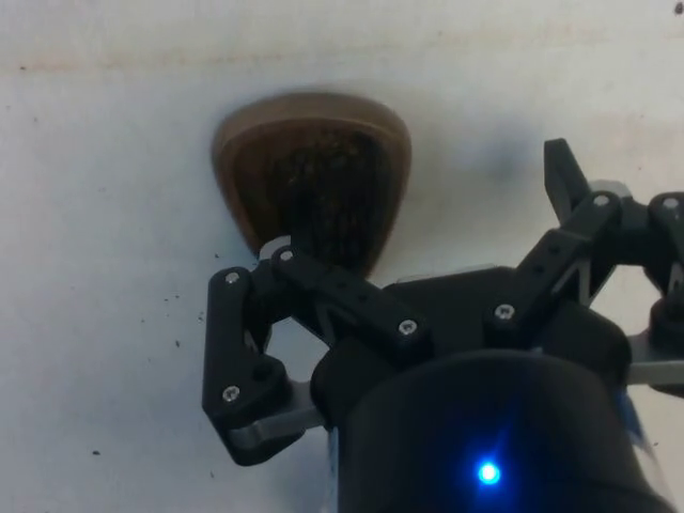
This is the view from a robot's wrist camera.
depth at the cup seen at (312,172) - 10 in
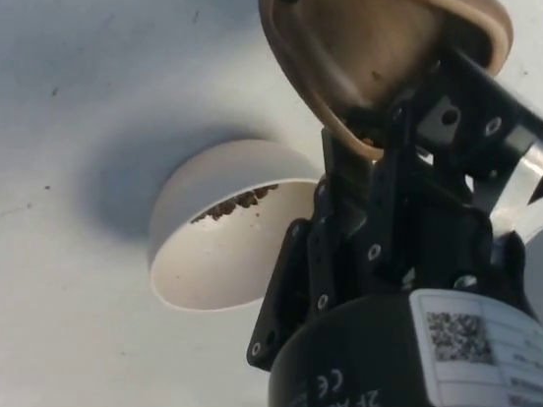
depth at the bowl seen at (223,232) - 15 in
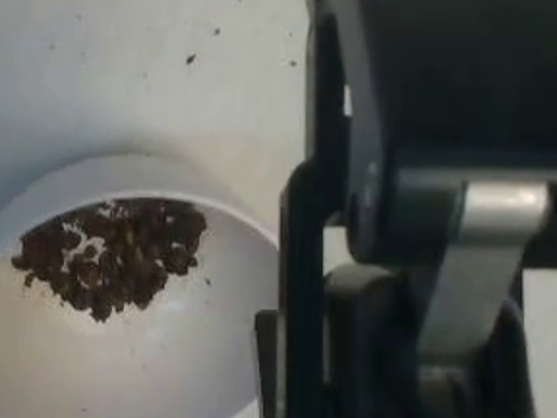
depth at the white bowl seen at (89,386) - 17 in
